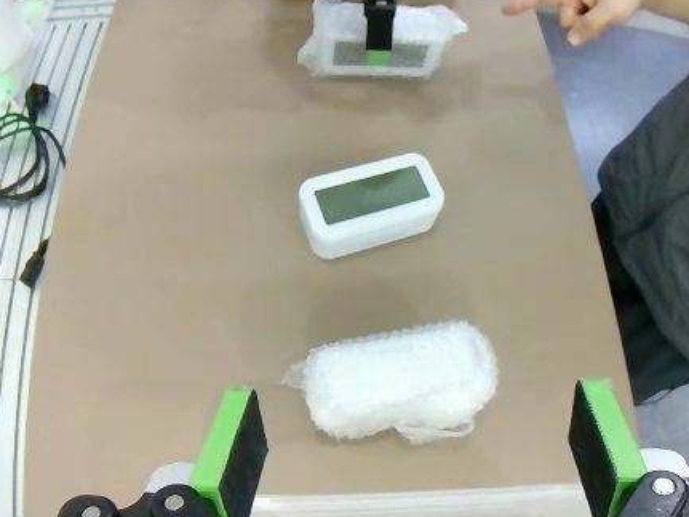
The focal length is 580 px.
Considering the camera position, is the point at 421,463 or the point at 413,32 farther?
the point at 413,32

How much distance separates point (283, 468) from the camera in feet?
1.606

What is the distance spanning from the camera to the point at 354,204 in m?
0.552

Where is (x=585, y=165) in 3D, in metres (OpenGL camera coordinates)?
(0.785, 0.301, -1.768)

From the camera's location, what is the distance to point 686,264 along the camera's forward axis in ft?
2.069

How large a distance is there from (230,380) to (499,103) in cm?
45.2

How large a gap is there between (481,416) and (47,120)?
2.370ft

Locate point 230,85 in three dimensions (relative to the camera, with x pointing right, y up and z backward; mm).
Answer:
(-137, 202, -661)

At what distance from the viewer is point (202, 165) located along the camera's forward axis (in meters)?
0.612

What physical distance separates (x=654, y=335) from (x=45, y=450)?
769 millimetres

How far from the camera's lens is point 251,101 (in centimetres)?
65.3

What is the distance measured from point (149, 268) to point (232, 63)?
27.8 cm

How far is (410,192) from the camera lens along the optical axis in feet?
1.845

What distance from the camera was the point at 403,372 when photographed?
451 mm

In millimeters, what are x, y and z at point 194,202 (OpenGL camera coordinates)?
(-158, 57, -594)

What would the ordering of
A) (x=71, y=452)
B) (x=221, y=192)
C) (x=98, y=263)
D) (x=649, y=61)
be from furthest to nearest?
1. (x=649, y=61)
2. (x=221, y=192)
3. (x=98, y=263)
4. (x=71, y=452)

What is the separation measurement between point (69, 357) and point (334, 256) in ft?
0.919

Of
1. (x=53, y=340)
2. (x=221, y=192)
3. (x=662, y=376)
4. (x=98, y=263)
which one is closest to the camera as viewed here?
(x=53, y=340)

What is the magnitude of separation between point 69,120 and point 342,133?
435mm

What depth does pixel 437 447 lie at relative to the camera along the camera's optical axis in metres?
0.506

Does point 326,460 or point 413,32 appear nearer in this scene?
point 326,460

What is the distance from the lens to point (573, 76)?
6.341ft

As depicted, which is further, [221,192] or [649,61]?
[649,61]
